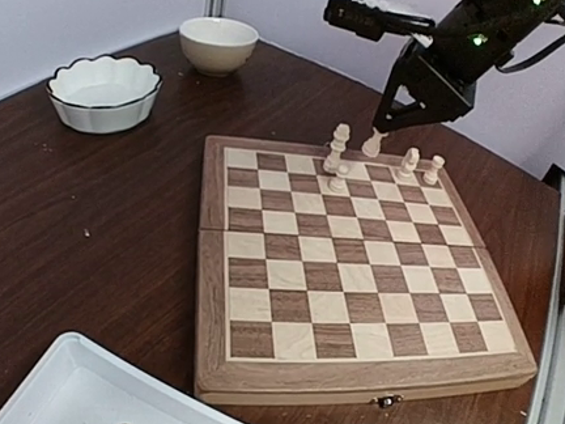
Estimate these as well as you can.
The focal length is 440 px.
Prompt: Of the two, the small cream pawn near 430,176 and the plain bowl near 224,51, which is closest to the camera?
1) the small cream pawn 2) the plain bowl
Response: 1

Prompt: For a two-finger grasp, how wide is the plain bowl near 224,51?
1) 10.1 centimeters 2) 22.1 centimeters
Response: 1

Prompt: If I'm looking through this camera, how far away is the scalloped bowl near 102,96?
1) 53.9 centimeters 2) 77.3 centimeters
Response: 1

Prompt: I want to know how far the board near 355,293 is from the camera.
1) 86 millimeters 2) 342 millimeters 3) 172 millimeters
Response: 2

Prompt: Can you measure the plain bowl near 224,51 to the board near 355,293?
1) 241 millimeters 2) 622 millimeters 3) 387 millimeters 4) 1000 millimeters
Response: 3

